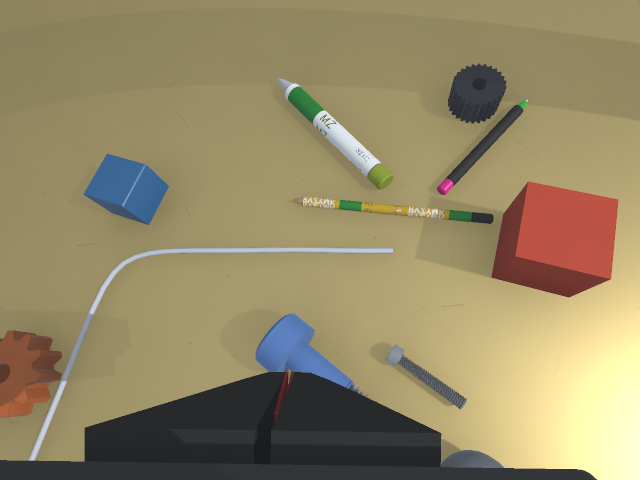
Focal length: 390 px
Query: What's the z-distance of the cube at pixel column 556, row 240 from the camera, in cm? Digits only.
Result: 21.9
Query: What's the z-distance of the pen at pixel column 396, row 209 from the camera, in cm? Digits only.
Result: 28.3
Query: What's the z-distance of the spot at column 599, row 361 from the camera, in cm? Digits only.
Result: 23.9
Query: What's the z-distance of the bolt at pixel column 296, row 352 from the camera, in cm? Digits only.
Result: 23.7
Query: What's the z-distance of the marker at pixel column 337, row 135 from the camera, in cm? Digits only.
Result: 30.2
